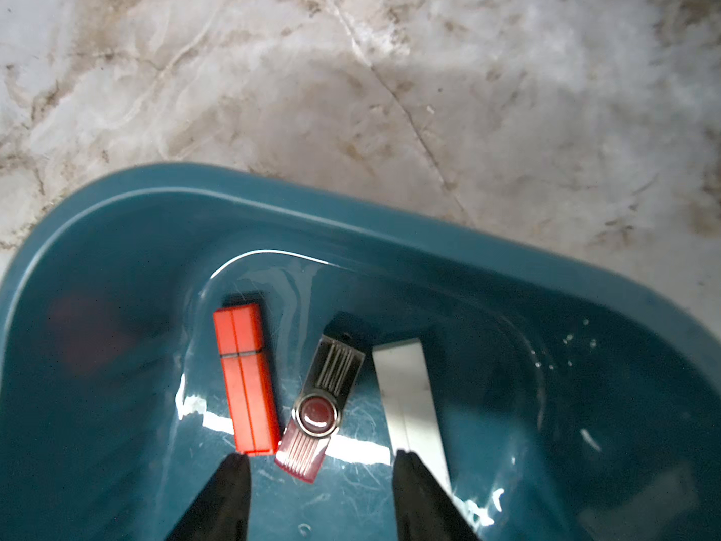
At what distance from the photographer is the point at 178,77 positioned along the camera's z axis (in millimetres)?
127

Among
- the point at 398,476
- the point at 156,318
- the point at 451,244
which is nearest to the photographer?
the point at 451,244

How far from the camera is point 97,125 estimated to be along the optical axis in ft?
0.425

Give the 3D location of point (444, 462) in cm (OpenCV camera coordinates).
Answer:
(2.9, 6.3, 12.4)

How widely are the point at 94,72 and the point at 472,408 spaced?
191 mm

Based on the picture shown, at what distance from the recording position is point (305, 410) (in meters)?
0.121

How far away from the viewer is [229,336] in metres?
0.123

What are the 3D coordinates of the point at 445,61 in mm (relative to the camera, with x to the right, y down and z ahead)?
(28, -67, 123)

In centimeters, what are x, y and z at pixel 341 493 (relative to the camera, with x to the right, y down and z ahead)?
(-0.8, 8.3, 13.4)

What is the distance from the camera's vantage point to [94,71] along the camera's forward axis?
128mm

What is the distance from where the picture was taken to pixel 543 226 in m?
0.126

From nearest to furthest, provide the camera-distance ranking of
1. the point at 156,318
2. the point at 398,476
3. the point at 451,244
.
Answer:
the point at 451,244, the point at 398,476, the point at 156,318

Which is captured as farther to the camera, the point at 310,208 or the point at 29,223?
the point at 29,223

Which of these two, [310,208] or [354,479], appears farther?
[354,479]

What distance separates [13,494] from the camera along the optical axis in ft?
0.256

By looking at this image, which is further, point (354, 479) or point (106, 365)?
point (354, 479)

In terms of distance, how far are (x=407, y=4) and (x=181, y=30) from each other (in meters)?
0.085

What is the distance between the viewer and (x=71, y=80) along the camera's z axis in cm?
12.8

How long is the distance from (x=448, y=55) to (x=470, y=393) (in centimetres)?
11.1

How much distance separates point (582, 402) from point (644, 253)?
53 millimetres

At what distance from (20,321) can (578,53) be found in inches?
6.87

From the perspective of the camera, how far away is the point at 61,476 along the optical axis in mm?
92

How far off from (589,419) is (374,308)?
7.1cm
